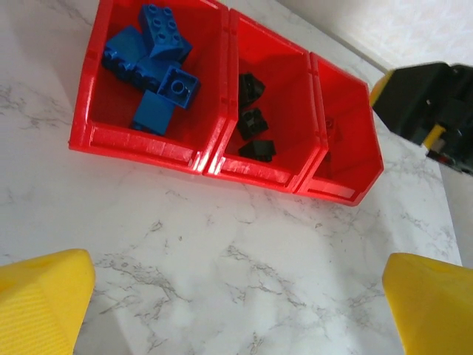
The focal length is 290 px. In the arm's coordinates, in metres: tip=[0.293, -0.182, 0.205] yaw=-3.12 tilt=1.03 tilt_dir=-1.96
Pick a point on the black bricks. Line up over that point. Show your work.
Black bricks: at (253, 122)
Where the gripper would land: (113, 280)
Error right in the picture ≈ 0.129 m
Error up in the picture ≈ 0.190 m
Picture right, in the arm's axes = (cos(yaw), sin(yaw)) = (cos(-3.12), sin(-3.12)) = (-1.000, -0.022)
Picture up, in the arm's axes = (-sin(yaw), cos(yaw)) = (0.022, -1.000)
Move = error right × picture right + error up × picture up = 0.129 × (-1.000, -0.022) + 0.190 × (0.022, -1.000) = (-0.125, -0.193) m
Target = tip + move = (0.293, -0.182) + (-0.125, -0.193) = (0.168, -0.375) m
Length of the move = √((-0.125)² + (-0.193)²) = 0.230 m
Lined up to begin with (within 0.02 m)? 0.230 ≥ 0.02, so no
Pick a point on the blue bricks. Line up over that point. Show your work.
Blue bricks: at (151, 63)
Where the gripper would land: (113, 280)
Error right in the picture ≈ -0.006 m (measured in the arm's xy plane; from this camera angle, the point appears right of the landing spot)
Error up in the picture ≈ 0.203 m
Picture right, in the arm's axes = (cos(yaw), sin(yaw)) = (cos(-3.12), sin(-3.12)) = (-1.000, -0.022)
Picture up, in the arm's axes = (-sin(yaw), cos(yaw)) = (0.022, -1.000)
Move = error right × picture right + error up × picture up = -0.006 × (-1.000, -0.022) + 0.203 × (0.022, -1.000) = (0.010, -0.203) m
Target = tip + move = (0.293, -0.182) + (0.010, -0.203) = (0.303, -0.385) m
Length of the move = √(0.010² + (-0.203)²) = 0.203 m
Lined up to begin with (within 0.02 m)? 0.203 ≥ 0.02, so no
